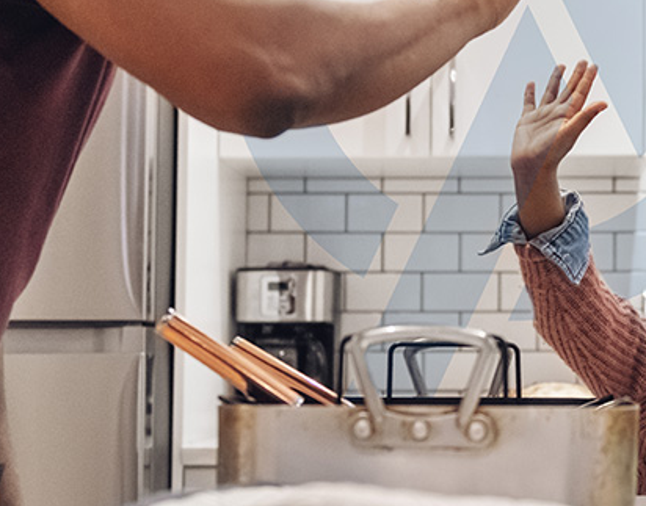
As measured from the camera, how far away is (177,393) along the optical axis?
2.68m

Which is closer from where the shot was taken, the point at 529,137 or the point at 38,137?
the point at 38,137

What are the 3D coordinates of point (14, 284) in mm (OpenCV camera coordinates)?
(-275, 27, 1284)

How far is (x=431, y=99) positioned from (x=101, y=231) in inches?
28.0

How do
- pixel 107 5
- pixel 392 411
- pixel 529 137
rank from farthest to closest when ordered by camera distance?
pixel 529 137 > pixel 107 5 > pixel 392 411

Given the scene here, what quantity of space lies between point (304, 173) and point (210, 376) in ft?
1.91

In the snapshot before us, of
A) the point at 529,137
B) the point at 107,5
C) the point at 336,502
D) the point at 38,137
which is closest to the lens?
the point at 336,502

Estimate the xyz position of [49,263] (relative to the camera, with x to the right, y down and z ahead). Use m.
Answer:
(-0.48, 0.02, 2.53)

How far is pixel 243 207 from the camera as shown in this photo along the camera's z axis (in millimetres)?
3287

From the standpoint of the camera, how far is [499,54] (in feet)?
9.06

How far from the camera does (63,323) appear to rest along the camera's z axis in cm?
256

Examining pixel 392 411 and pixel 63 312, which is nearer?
pixel 392 411

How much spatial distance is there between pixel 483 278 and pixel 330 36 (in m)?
2.19

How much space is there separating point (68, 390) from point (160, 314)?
0.80 feet

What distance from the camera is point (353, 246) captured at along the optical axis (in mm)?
3237

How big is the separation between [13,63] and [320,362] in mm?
1870

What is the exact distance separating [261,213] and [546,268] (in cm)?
168

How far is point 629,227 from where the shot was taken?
10.4 feet

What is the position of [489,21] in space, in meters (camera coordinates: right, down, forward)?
(0.15, -0.20, 1.20)

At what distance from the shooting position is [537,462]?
2.71 feet

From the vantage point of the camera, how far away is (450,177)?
3201 mm

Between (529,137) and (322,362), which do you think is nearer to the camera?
(529,137)

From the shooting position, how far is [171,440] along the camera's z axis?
2.72 metres
